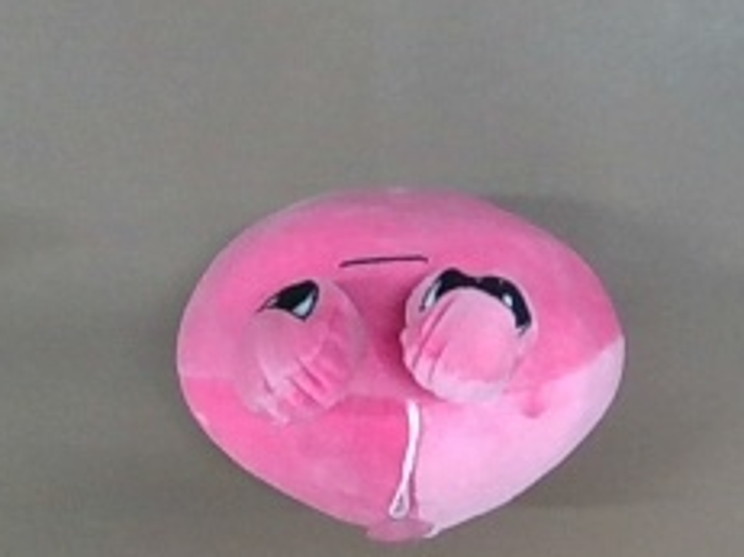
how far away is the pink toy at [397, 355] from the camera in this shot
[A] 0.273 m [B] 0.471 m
B
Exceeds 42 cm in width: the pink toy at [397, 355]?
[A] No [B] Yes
A
